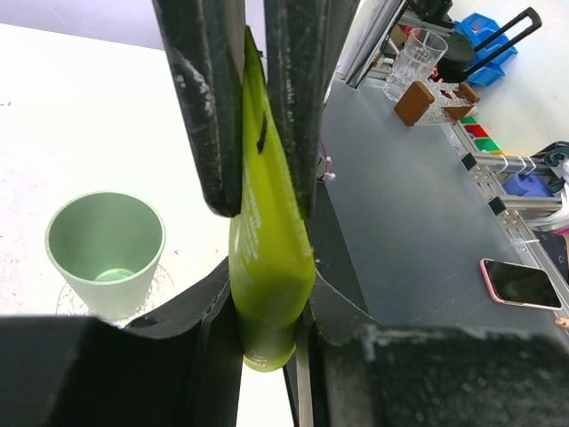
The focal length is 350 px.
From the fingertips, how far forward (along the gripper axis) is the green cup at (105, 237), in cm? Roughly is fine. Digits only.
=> 11
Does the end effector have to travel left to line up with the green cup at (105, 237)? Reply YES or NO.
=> YES
